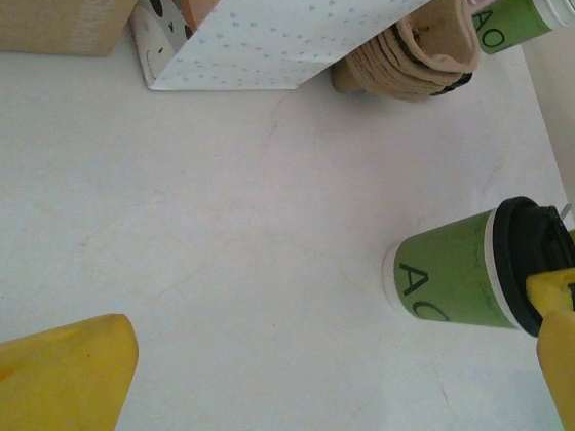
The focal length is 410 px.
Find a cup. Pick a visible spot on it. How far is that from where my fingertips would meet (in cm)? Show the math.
Where the fingertips would meet: at (335, 334), depth ≈ 9.4 cm
Cup: at (462, 272), depth ≈ 26.0 cm
Forward = object depth - fingertip depth = 26.0 - 9.4 = 16.6 cm
Right of the fingertips ≈ 8.5 cm
Down from the fingertips ≈ 2.2 cm
Straight-line distance = sqrt(forward^2 + right^2 + down^2) = sqrt(16.6^2 + 8.5^2 + 2.2^2) = 18.8 cm
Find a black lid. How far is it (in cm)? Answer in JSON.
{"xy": [532, 243], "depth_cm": 23.4}
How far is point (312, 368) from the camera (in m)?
0.257
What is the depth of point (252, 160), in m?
0.267
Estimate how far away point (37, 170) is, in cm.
18.6
